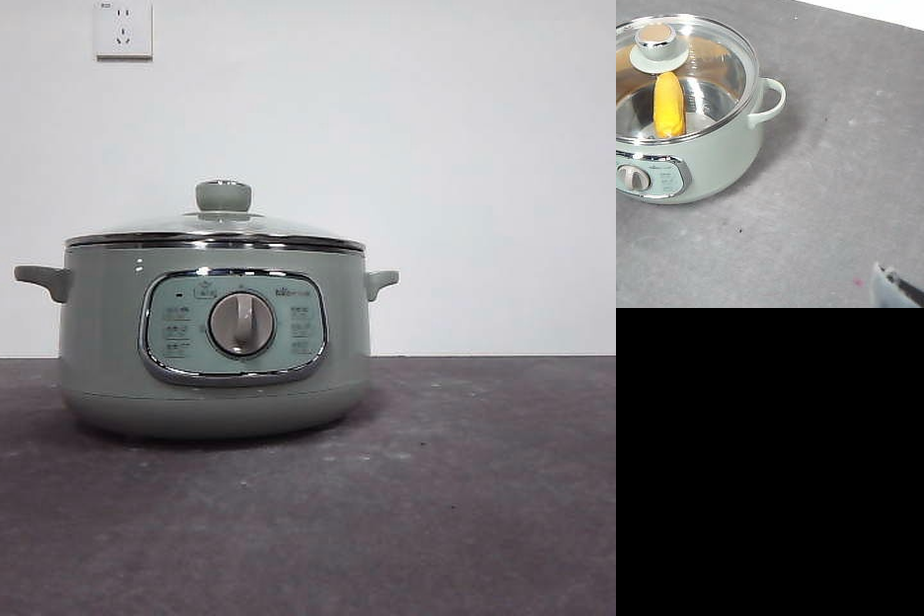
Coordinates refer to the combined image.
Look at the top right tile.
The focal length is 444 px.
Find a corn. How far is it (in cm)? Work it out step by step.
Location: (668, 104)
Opposite edges: (653, 106), (683, 103)
Size in pixels = √((683 − 653)² + (106 − 103)²) = 30 px
True size ≈ 3.9 cm
Distance = focal length × true size ÷ size in pixels = 444 × 3.9 ÷ 30 = 57.7 cm
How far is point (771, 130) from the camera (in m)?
0.672
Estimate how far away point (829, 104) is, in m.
0.702
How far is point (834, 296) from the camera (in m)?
0.518
